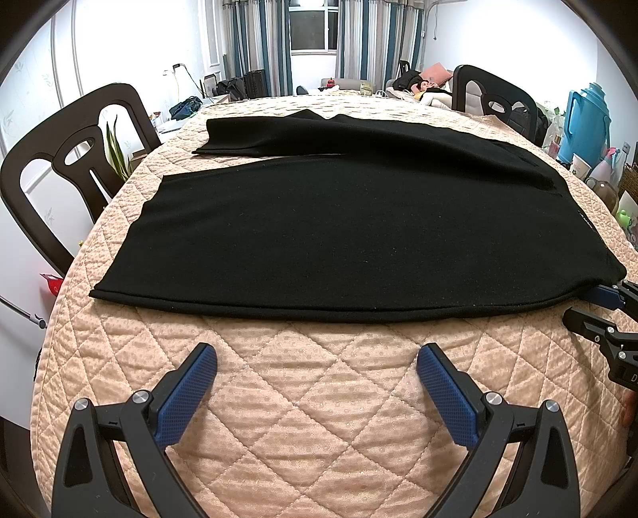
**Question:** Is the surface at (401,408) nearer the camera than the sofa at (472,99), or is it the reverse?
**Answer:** the surface at (401,408)

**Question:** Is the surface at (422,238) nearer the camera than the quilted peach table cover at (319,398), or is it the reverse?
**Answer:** the quilted peach table cover at (319,398)

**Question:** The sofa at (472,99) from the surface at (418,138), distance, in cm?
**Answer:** 274.9 centimetres

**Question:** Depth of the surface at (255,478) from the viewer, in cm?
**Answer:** 7.5 centimetres

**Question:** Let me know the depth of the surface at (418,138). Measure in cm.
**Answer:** 22.0 centimetres

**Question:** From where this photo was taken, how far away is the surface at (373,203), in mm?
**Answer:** 181 millimetres

